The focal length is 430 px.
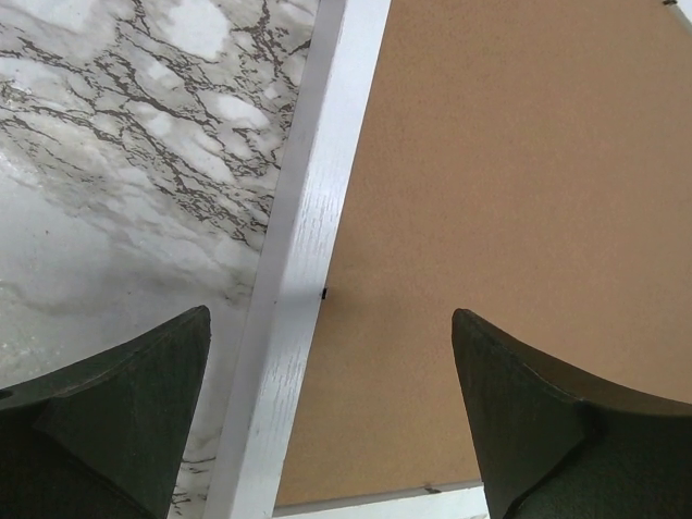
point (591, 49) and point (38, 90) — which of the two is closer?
point (38, 90)

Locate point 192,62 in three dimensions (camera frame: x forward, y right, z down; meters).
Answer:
(0.151, -0.055, -0.070)

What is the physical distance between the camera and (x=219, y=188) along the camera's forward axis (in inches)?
6.38

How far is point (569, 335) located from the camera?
26.4 cm

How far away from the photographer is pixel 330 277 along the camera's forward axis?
0.551 feet

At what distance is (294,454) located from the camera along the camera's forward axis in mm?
170

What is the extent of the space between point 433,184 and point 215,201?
9.4 cm

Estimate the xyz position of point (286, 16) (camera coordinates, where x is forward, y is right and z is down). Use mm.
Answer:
(167, -23, -95)

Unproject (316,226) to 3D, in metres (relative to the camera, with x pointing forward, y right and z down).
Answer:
(0.157, -0.011, -0.012)

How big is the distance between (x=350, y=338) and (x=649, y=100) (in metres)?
0.26

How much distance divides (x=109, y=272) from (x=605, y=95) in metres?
0.28

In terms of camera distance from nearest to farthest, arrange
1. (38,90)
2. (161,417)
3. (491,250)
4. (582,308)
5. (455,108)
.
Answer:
1. (161,417)
2. (38,90)
3. (455,108)
4. (491,250)
5. (582,308)

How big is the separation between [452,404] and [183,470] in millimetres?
129

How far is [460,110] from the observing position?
0.635 ft

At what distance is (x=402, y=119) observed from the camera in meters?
0.18

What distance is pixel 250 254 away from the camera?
6.75 inches

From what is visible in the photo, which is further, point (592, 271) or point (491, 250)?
point (592, 271)

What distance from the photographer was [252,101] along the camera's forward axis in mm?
164

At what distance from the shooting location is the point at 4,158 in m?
0.13

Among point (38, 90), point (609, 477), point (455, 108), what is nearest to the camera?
point (609, 477)

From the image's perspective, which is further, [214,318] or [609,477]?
[214,318]

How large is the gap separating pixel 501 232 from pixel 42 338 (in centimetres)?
20.0

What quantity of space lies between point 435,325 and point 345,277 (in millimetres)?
58
